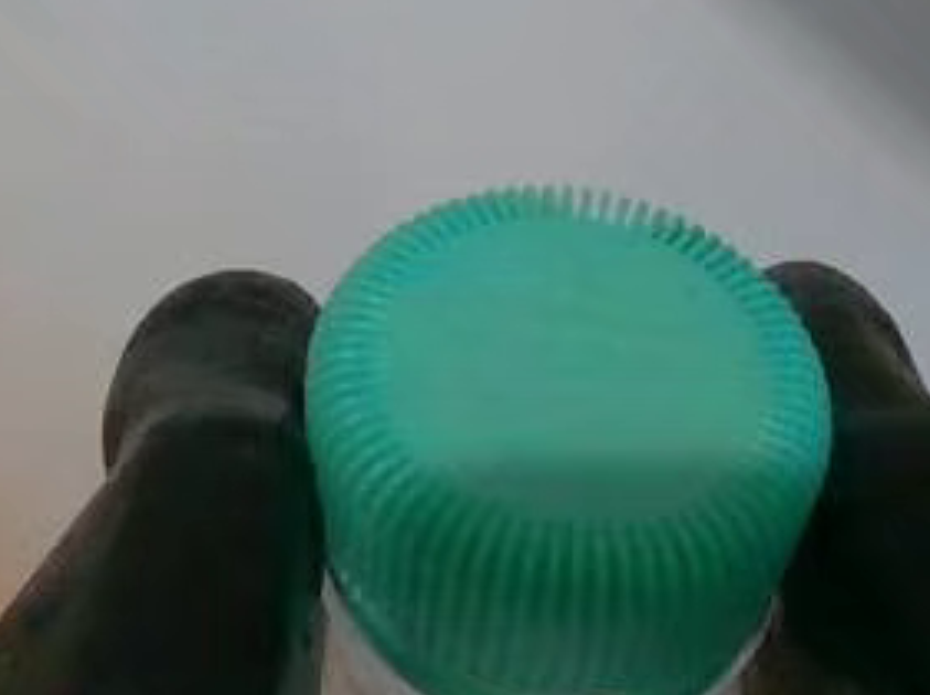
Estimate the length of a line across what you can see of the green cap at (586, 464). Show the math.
Actual size ≈ 2.8 cm
Endpoints: (316, 464), (822, 464)
Size in pixels = 822 - 316 = 506 px
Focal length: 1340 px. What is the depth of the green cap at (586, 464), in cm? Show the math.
Distance = focal length · actual size / size in pixels = 1340 · 2.8 / 506 = 7.4 cm
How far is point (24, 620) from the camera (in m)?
0.07
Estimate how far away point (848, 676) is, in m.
0.07
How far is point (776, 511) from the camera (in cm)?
7.3
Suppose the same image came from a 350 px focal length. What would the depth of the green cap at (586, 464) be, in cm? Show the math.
Distance = focal length · actual size / size in pixels = 350 · 2.8 / 506 = 1.9 cm
